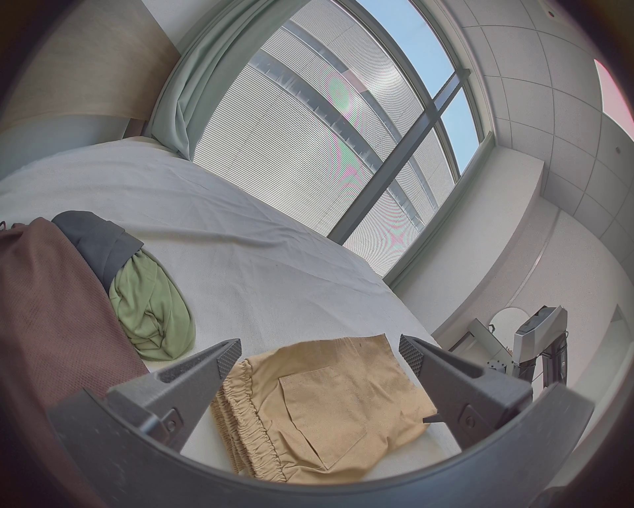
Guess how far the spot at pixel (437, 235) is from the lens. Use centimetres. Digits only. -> 182.3
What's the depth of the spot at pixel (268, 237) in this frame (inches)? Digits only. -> 23.5
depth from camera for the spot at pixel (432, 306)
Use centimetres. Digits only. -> 168.1
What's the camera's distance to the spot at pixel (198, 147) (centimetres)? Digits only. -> 75.6
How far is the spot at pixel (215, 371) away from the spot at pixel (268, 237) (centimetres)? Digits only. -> 56.3
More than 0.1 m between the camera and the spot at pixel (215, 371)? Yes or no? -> No
